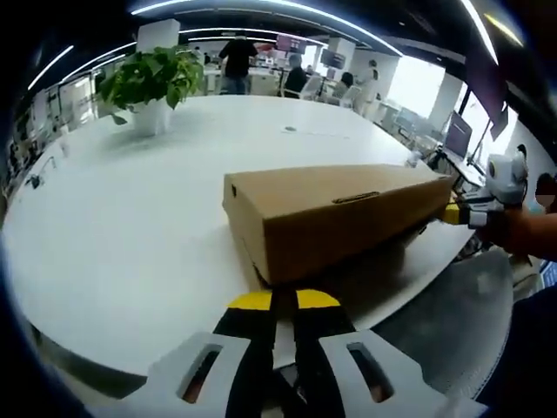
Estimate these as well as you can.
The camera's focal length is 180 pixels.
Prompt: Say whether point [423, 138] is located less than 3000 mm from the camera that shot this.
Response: yes

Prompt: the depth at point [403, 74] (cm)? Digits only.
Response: 324.2

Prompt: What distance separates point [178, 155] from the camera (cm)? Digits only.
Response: 39.1

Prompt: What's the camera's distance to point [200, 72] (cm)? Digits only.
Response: 43.9

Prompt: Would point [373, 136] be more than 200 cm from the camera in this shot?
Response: no

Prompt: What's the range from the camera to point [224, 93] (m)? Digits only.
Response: 2.376

